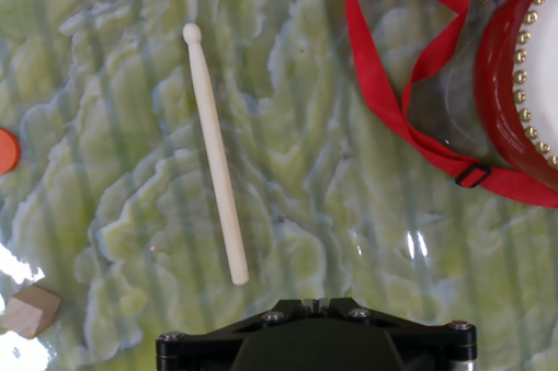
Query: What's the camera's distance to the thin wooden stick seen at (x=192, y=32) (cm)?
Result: 41.5 cm.
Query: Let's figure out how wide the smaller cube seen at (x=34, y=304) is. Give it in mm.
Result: 40 mm.
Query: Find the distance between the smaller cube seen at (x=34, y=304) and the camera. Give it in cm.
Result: 42.9 cm.
